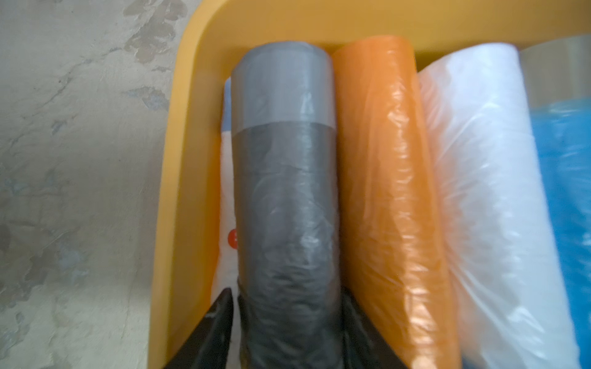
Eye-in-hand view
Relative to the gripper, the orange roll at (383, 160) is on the right.
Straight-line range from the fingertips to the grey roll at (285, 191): 5.1 centimetres.
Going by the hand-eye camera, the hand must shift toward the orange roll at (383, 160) up.
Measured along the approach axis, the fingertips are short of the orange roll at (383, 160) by 1.4 centimetres.
